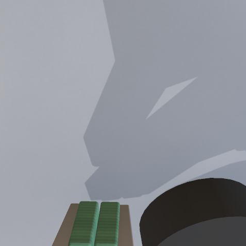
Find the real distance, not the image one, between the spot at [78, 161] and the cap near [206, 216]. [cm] 5.0
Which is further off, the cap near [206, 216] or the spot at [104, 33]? cap near [206, 216]
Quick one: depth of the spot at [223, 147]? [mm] 104
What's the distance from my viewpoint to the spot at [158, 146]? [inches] 3.9
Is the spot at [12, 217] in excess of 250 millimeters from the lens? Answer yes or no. No
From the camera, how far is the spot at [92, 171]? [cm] 10.4
